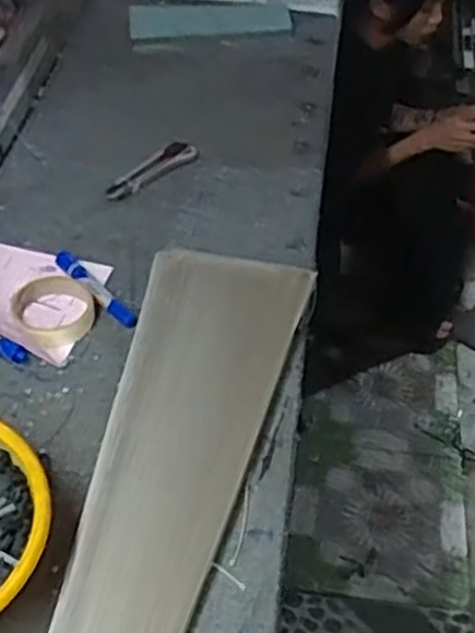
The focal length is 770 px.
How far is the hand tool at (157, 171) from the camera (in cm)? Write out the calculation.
Edges: (106, 195), (194, 146)
True span parallel to the image plane ≈ 13.2 cm
Span in pixels = √((194 − 106)² + (195 − 146)²) = 101 px
Distance = focal length × true span / span in pixels = 770 × 13.2 / 101 = 100.6 cm
